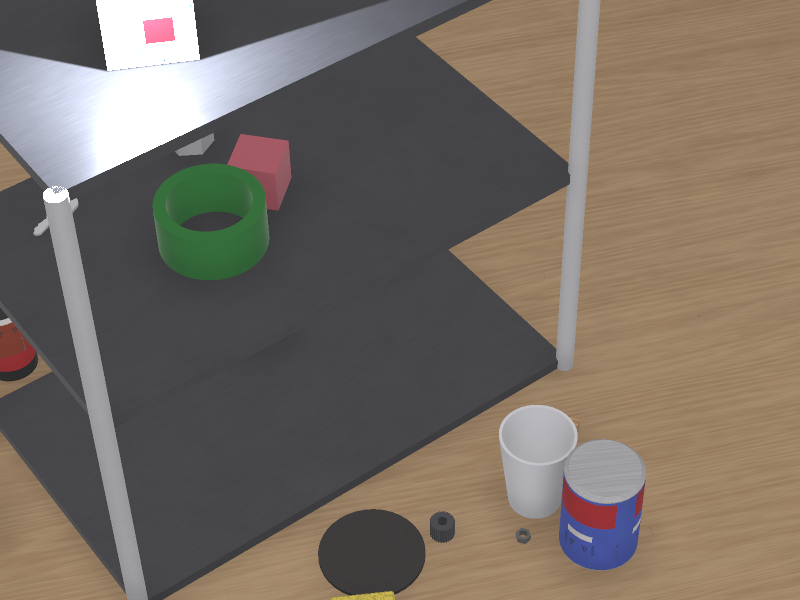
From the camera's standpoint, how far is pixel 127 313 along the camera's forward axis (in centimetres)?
161.6

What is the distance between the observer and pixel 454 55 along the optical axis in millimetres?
2277

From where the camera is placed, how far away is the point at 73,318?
142.6 centimetres

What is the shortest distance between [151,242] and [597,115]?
709 mm

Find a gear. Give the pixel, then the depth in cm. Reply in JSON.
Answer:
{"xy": [442, 526], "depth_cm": 176.2}

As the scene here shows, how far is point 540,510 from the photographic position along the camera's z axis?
1778 millimetres

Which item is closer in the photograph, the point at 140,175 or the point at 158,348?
the point at 158,348

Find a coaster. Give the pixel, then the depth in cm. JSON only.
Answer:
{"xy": [371, 552], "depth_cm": 176.0}

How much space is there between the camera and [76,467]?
5.994ft

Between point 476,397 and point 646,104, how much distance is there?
510 millimetres

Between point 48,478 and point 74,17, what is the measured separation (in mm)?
523

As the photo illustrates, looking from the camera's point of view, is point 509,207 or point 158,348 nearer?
point 158,348

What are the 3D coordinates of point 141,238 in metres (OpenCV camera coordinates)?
(-0.231, -0.055, 1.680)

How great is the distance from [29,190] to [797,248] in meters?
0.834

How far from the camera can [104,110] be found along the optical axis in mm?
1408

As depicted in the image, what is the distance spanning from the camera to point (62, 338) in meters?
1.597

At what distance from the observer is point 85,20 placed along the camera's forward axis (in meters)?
1.485

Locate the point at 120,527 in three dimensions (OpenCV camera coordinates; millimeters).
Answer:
(-241, 196, 1614)

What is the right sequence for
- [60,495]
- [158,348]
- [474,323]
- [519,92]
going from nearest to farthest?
[158,348] → [60,495] → [474,323] → [519,92]
